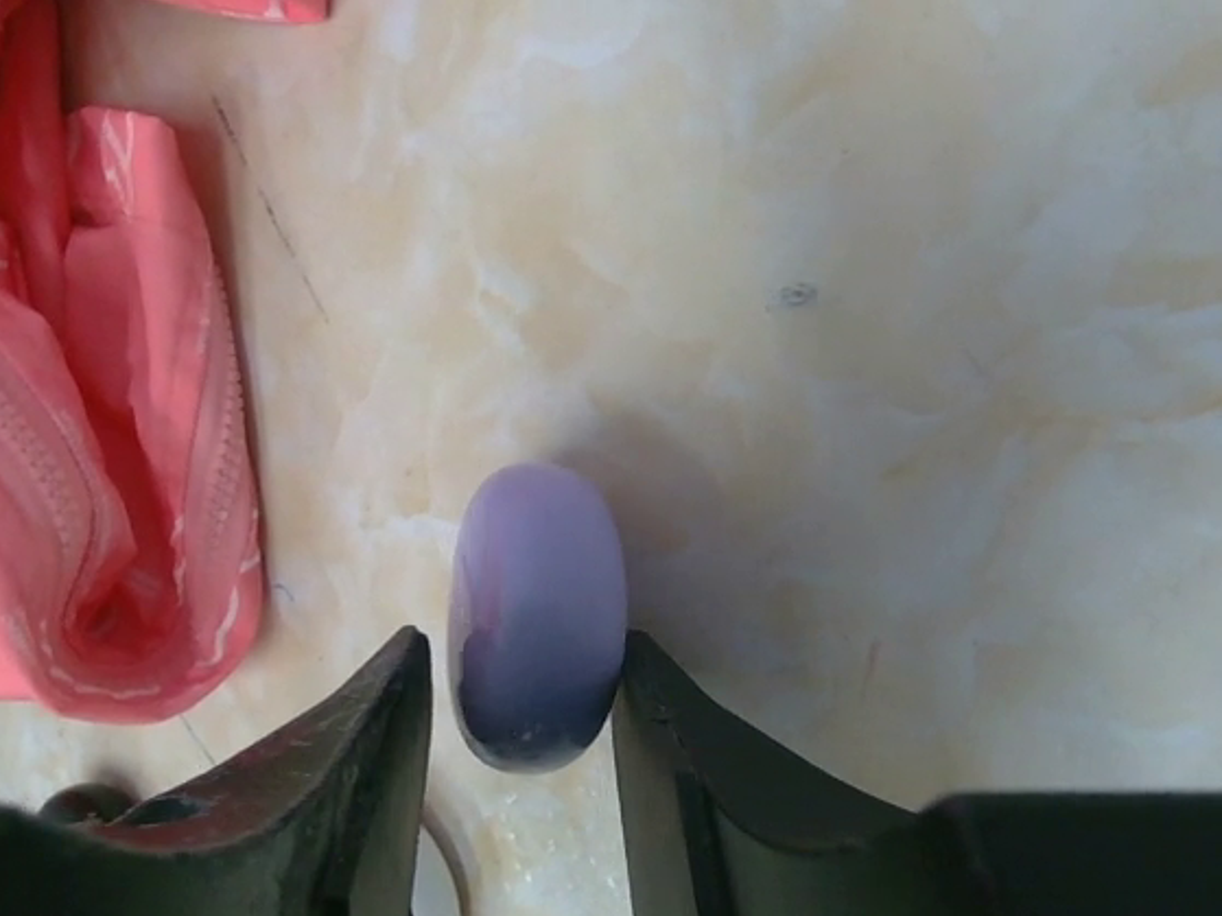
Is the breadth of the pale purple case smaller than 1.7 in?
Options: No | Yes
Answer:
Yes
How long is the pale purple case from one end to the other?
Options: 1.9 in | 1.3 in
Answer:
1.9 in
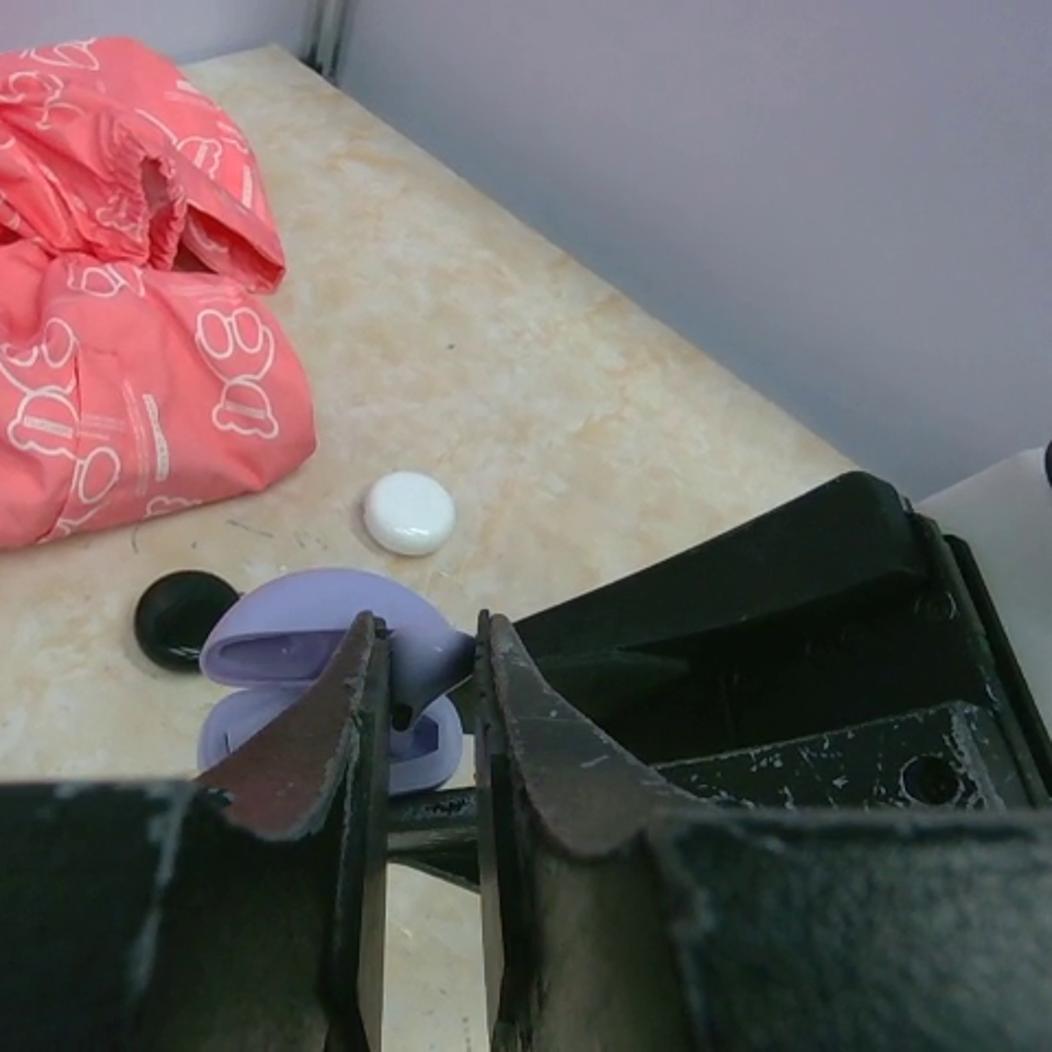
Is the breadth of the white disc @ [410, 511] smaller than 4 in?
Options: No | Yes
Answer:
Yes
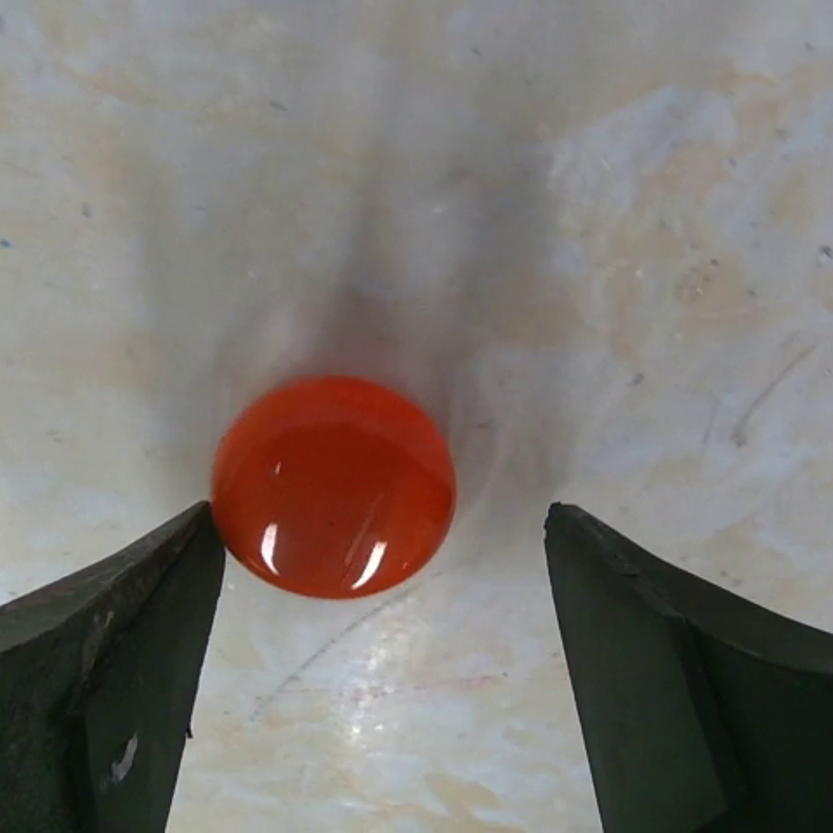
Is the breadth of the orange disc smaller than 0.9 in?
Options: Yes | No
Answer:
No
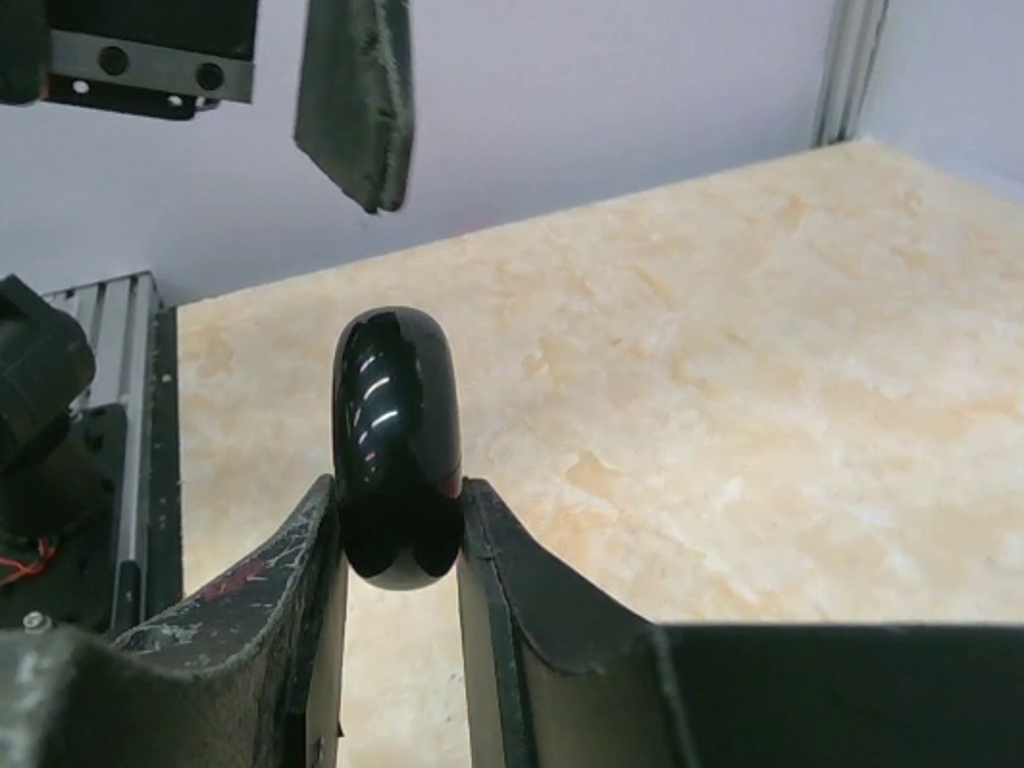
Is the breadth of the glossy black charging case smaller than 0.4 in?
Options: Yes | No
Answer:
No
